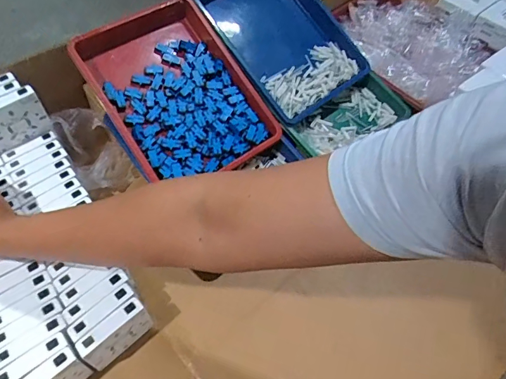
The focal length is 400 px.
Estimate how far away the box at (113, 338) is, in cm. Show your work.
Edge pixels: (84, 361), (146, 309)
Real span ~ 10.2 cm
Span in pixels = sqrt((146 - 84)**2 + (361 - 309)**2) = 81 px
Distance = focal length * real span / span in pixels = 400 * 10.2 / 81 = 50.4 cm
